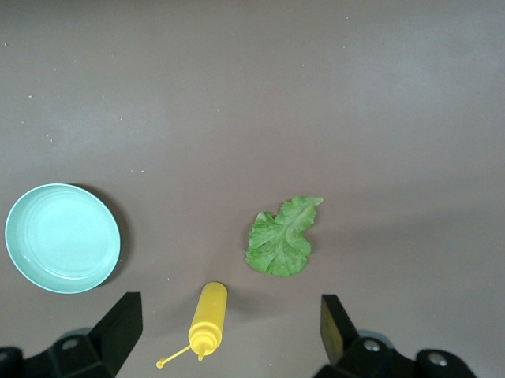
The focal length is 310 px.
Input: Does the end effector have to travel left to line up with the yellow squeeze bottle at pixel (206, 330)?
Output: Yep
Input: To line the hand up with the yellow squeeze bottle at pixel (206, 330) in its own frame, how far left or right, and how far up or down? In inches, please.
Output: It's 2.1 inches to the left and 6.5 inches down in the gripper's frame.
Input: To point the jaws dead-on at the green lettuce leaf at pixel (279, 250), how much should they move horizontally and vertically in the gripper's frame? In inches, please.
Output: In the gripper's frame, pointing the fingers straight at the green lettuce leaf at pixel (279, 250) calls for a shift of 2.3 inches to the right and 3.6 inches down.
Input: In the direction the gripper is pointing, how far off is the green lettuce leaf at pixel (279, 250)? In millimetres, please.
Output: About 372 millimetres, forward only.
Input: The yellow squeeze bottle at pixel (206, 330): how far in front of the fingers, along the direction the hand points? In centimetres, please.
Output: About 24.2 centimetres.
